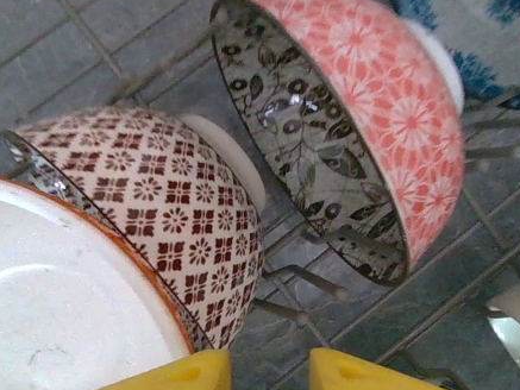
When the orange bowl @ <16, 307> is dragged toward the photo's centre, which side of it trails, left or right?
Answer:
left
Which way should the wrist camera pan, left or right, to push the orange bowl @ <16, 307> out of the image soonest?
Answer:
right
